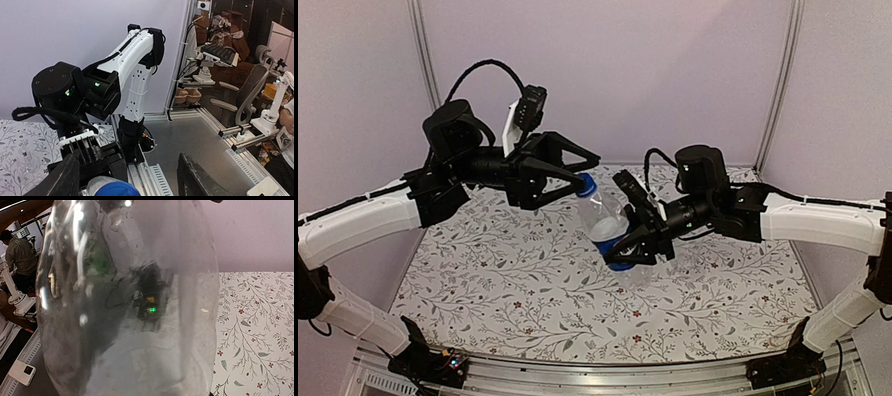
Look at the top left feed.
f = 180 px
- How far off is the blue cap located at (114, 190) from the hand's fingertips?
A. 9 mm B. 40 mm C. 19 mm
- C
